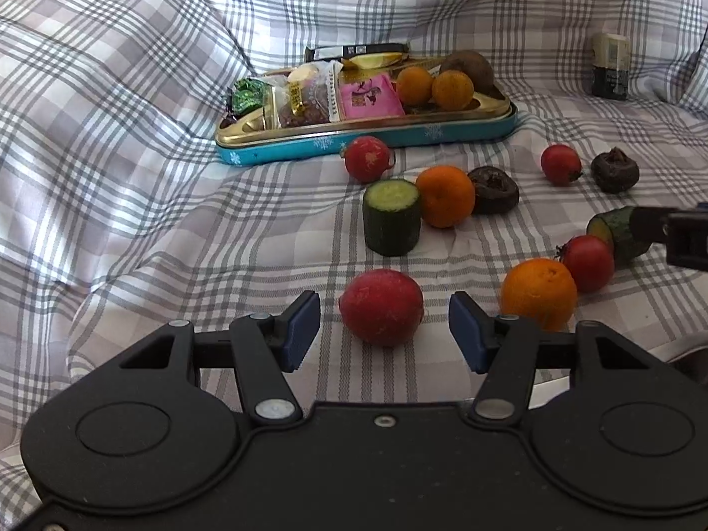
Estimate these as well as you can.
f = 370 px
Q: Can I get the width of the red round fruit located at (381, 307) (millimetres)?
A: 39
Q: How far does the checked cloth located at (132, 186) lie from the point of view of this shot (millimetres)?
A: 280
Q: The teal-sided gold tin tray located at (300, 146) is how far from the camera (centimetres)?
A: 32.0
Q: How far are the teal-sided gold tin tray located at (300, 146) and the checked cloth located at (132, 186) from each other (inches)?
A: 6.4
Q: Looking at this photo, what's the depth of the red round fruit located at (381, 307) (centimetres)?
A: 16.5
